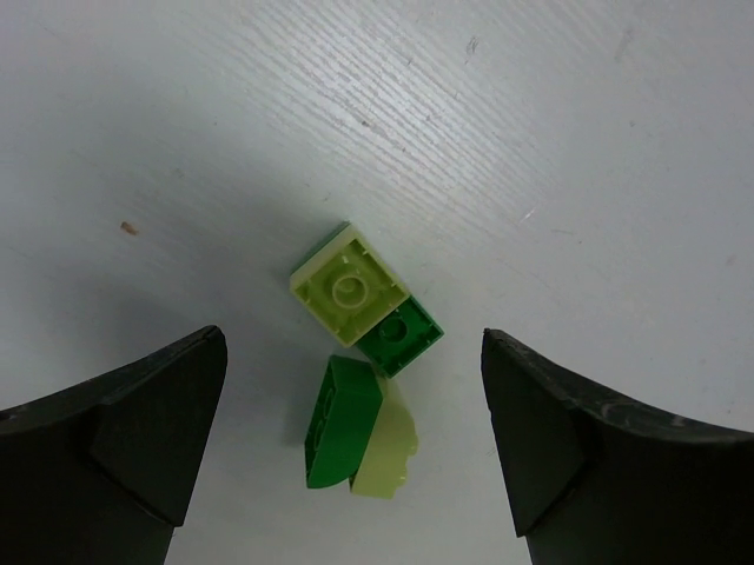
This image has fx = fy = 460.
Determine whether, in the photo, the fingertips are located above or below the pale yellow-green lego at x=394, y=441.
Above.
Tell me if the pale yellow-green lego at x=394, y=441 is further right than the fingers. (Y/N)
Y.
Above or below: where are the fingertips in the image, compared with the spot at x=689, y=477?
Above.
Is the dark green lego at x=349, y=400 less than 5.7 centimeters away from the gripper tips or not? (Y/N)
Y.
